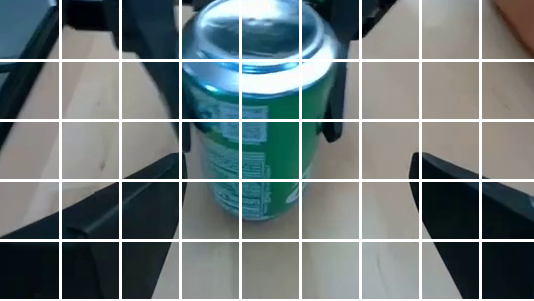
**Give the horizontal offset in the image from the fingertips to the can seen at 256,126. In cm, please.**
1.6 cm to the left.

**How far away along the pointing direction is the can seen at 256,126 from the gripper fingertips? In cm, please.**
Roughly 2.2 cm.

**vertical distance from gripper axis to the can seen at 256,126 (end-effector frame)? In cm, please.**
0.7 cm up.

